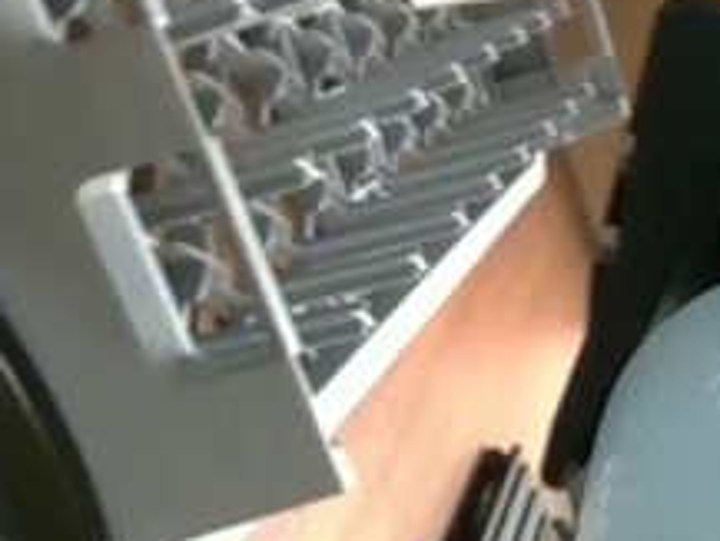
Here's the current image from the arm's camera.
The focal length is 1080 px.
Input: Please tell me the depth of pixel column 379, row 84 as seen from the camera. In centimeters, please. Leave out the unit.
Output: 55.1
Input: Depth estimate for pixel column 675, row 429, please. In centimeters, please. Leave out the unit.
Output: 10.4
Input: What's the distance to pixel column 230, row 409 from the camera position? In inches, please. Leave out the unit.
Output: 12.8
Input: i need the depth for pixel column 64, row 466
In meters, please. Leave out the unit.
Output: 0.341
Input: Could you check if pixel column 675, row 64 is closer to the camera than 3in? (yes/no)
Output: no
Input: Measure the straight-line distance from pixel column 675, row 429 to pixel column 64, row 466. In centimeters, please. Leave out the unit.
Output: 26.9
